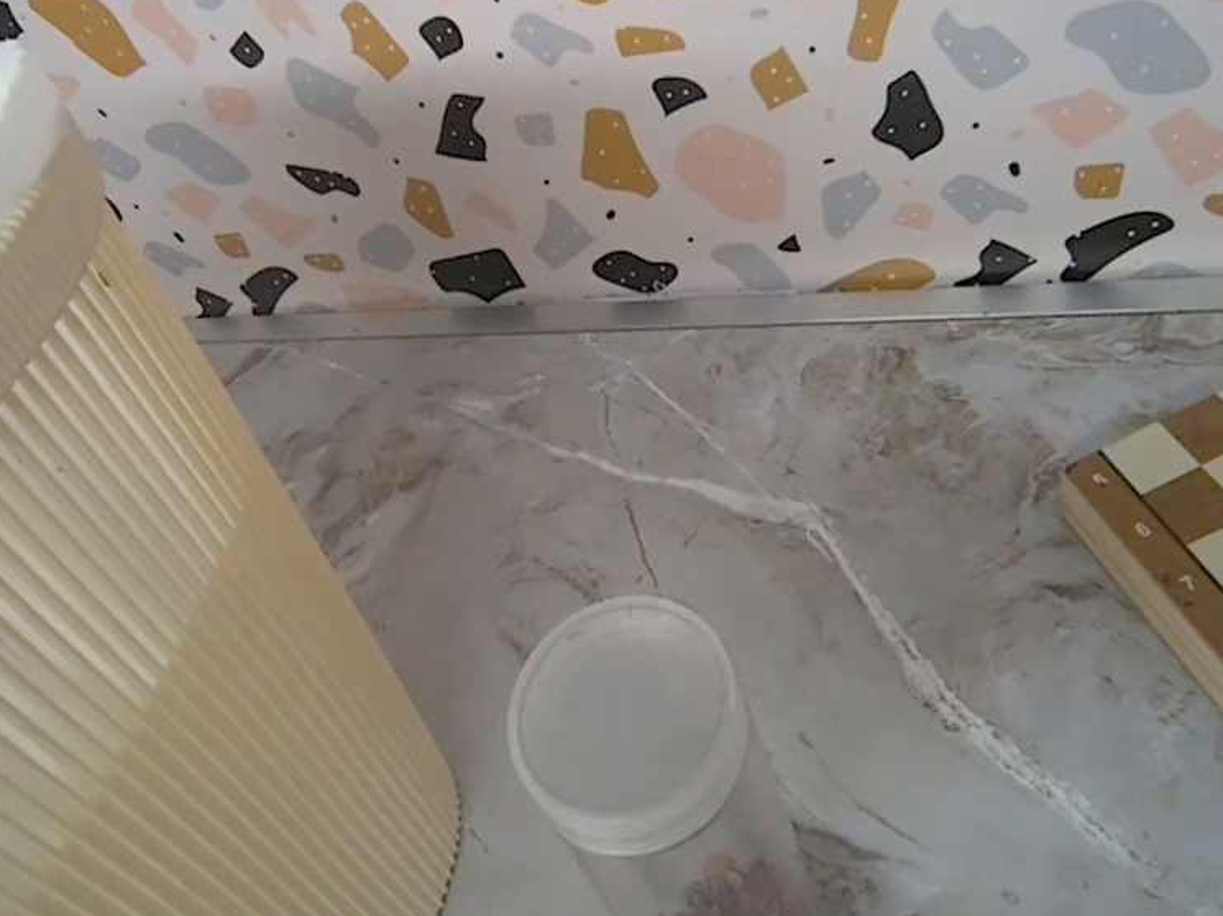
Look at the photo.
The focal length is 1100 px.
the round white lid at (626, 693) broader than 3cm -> Yes.
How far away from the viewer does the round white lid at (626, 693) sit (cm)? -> 25.6cm.
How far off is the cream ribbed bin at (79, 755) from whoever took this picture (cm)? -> 24.7cm.
